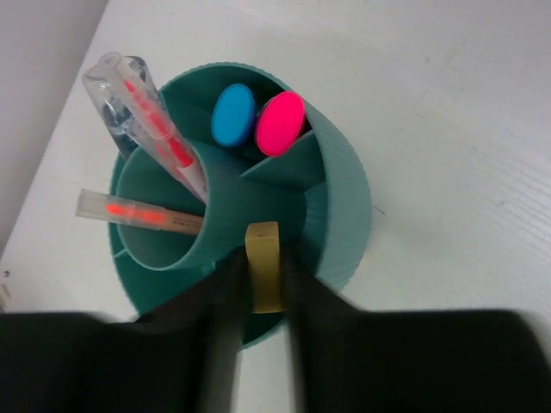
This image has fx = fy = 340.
**Which one is closer up, pixel (95, 175) or pixel (293, 197)?**
pixel (293, 197)

**What is the distance between the camera and pixel (47, 95) in cm?**
44.4

**For the log: distance between pixel (481, 138) and pixel (440, 224) in cm?**
5.5

**Compute the depth difference, pixel (417, 265) minus pixel (352, 199). (in cm)**
4.3

**what is distance of pixel (481, 138) to the camera
(in cm)**
19.5

**Please report the distance between the lens and pixel (440, 224). (in cm)**
20.3

